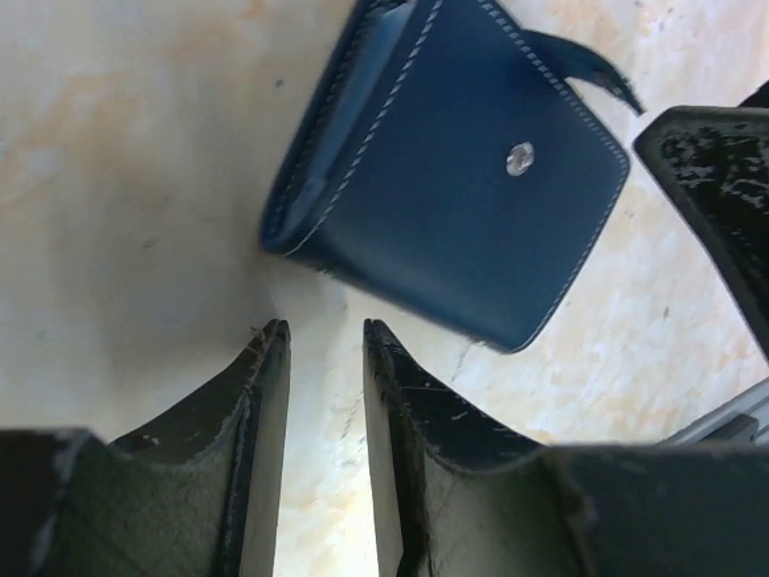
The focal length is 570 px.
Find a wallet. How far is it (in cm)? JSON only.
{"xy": [455, 170], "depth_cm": 14.3}
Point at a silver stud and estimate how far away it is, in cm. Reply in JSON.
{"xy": [522, 154], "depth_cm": 15.4}
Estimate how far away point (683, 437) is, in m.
0.340
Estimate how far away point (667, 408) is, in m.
0.321
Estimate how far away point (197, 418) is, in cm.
8.8
